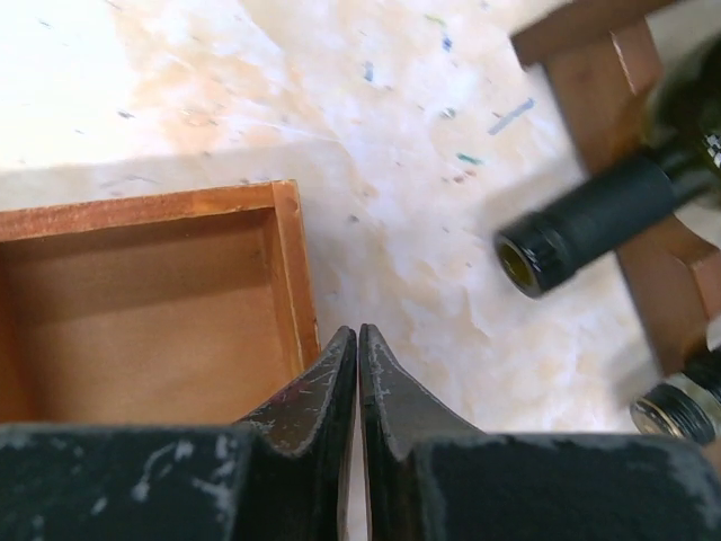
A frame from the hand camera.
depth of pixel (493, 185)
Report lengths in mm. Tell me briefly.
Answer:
The distance between the lens and pixel (493, 185) is 199 millimeters.
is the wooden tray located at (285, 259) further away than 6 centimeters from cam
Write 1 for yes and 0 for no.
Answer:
1
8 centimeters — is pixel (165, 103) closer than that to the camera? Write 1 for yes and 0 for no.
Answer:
0
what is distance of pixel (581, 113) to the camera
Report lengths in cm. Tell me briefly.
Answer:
Seen from the camera, pixel (581, 113) lies at a depth of 19.0 centimeters.
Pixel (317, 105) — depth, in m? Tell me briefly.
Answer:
The camera sees pixel (317, 105) at a depth of 0.175 meters.
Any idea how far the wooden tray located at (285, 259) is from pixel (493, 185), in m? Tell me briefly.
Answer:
A string stretched from the wooden tray located at (285, 259) to pixel (493, 185) would measure 0.106 meters.
